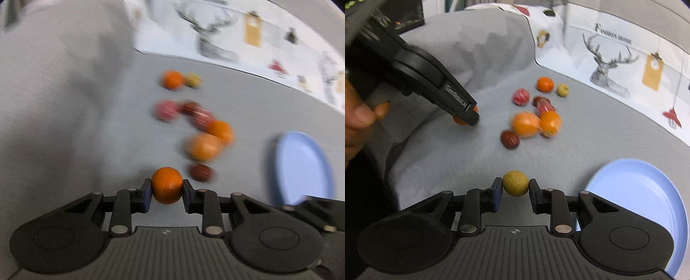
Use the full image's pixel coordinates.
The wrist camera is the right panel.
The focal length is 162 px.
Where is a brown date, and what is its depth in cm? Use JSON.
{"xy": [509, 139], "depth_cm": 22.2}
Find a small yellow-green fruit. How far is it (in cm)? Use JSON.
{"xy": [515, 183], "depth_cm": 13.4}
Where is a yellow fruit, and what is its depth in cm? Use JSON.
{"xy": [563, 90], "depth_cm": 31.3}
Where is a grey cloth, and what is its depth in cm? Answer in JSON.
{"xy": [452, 161], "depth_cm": 21.3}
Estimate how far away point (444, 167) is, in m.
0.206
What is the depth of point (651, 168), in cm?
17.9
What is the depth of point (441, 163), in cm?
21.0
